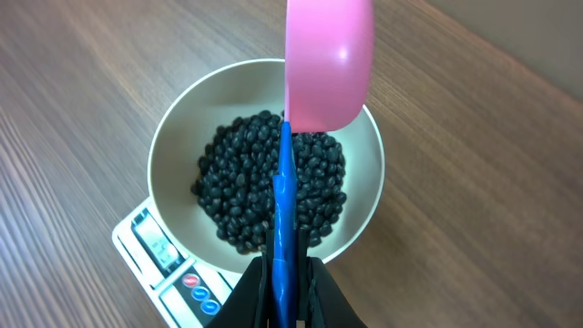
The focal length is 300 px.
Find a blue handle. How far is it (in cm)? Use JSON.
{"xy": [284, 180], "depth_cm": 9.6}
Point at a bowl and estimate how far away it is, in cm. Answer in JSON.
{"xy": [240, 90], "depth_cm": 25.9}
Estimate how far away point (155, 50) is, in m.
0.38
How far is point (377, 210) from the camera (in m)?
0.29
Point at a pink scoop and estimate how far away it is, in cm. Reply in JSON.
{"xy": [331, 24], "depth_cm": 10.4}
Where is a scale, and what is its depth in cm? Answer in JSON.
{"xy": [187, 288], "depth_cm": 25.8}
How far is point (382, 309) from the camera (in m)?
0.26
